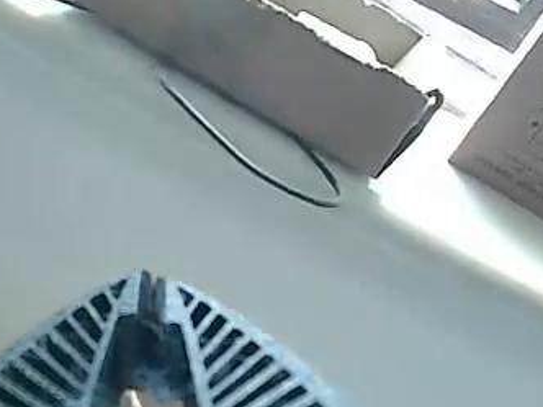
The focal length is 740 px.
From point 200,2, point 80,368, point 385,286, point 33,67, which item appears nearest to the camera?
point 80,368

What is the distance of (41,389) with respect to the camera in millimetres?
99

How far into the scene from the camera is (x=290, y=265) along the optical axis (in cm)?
40.4

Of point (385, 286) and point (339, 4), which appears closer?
point (385, 286)

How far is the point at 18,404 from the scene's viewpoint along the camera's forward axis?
0.10m

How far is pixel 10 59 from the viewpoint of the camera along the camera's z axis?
0.37 metres

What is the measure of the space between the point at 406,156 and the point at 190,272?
13.6 centimetres

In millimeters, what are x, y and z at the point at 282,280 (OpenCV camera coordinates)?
(6, 42, 410)

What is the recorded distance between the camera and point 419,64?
0.38 meters

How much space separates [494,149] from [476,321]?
0.09 metres

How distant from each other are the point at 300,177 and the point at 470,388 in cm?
16.8

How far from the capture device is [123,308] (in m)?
0.12

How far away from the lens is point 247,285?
416mm

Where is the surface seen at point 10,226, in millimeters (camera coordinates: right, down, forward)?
(-155, 14, 429)

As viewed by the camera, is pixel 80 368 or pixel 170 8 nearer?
pixel 80 368

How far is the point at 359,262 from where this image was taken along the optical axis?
1.289 feet

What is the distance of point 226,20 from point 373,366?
0.712 feet

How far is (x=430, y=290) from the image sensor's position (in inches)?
15.40

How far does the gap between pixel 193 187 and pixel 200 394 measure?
29.1 cm

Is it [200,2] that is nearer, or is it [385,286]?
[200,2]

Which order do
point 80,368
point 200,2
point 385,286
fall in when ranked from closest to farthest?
1. point 80,368
2. point 200,2
3. point 385,286

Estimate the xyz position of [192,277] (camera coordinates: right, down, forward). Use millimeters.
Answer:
(-45, 42, 421)
